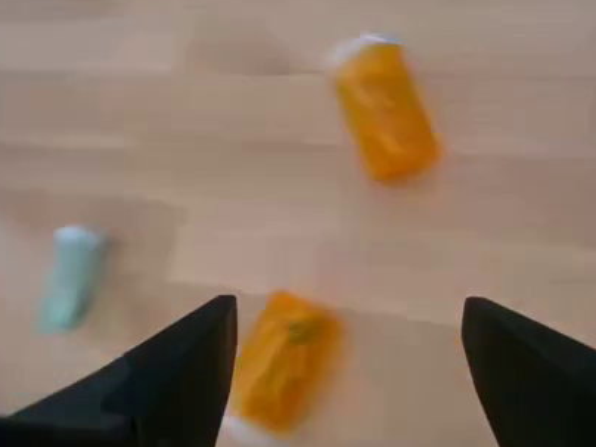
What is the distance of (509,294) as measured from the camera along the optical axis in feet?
0.758

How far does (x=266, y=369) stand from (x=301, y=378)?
1.9cm

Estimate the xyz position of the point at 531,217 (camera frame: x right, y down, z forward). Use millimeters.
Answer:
(118, -3, 237)

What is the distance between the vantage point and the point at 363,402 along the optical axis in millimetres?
239

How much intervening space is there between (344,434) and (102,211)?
20.5 cm

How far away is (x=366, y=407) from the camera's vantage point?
238mm

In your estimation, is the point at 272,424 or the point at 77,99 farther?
the point at 77,99

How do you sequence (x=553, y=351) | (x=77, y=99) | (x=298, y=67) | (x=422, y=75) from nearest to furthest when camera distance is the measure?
1. (x=553, y=351)
2. (x=422, y=75)
3. (x=298, y=67)
4. (x=77, y=99)

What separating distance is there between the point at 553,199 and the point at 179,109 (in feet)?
0.757

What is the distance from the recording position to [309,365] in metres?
0.243

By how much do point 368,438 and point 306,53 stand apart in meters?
0.225

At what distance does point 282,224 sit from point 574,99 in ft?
0.557

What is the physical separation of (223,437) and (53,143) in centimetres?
23.4

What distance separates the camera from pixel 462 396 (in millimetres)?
226

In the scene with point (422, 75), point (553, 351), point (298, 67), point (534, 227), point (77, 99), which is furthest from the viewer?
point (77, 99)

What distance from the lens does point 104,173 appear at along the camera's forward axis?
32.4 centimetres

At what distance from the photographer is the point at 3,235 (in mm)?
336

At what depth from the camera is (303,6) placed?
310 millimetres

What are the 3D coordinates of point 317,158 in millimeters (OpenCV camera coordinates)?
(12, -38, 280)

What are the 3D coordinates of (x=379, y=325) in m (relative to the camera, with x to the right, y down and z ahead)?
(0.043, 0.053, 0.246)

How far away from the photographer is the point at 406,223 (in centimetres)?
25.5

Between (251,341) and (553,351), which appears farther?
(251,341)
